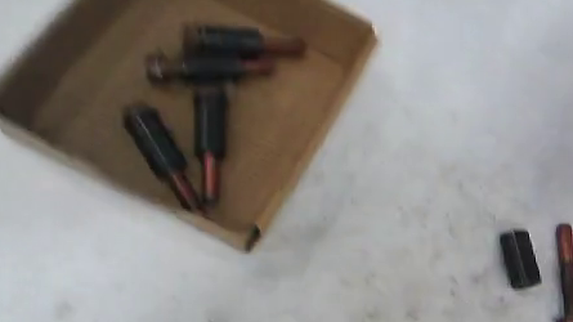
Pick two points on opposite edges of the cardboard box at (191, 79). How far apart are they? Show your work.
Actual span: about 15.4 cm
Endpoints: (64, 12), (319, 146)
Span in pixels = sqrt((319 - 64)^2 + (146 - 12)^2) = 288 px
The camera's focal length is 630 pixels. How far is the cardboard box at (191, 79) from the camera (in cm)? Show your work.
Depth = focal length * actual span / span in pixels = 630 * 15.4 / 288 = 33.7 cm
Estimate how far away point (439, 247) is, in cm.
38.0
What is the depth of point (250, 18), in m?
0.412
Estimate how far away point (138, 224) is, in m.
0.342
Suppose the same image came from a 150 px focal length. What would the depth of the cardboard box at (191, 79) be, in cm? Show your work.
Depth = focal length * actual span / span in pixels = 150 * 15.4 / 288 = 8.0 cm
